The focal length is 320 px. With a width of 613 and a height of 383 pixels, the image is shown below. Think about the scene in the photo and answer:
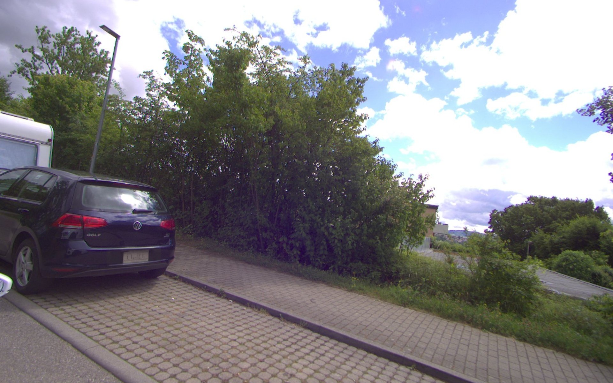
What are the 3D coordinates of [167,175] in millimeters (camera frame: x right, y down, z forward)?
(-4427, -736, 9939)

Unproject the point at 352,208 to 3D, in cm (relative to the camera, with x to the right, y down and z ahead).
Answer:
(100, 19, 707)

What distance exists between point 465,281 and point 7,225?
7.35 m

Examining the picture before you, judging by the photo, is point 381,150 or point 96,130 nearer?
point 381,150

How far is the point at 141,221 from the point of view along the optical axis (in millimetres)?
4354

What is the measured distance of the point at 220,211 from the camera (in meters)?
9.08

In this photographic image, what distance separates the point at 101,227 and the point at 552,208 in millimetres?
57784

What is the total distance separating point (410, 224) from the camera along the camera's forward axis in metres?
6.73

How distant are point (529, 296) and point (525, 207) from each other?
159ft

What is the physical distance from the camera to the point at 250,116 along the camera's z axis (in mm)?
6552

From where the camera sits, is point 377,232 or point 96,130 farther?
point 96,130

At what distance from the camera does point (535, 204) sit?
46.1 meters

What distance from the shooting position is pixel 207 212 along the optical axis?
916 centimetres

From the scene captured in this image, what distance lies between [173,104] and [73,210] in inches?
272

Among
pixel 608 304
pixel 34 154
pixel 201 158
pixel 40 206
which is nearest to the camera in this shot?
pixel 40 206

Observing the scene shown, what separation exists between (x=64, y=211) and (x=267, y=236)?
15.2 ft

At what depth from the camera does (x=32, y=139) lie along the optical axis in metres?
7.32

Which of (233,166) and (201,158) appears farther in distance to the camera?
(201,158)

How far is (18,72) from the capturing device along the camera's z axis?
37487mm

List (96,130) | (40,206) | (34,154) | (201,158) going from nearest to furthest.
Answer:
(40,206) < (34,154) < (201,158) < (96,130)

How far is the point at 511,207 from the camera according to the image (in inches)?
1978

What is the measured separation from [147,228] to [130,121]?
8494 millimetres

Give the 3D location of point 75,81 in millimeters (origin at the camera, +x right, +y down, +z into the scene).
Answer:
(-9718, -4779, 13183)
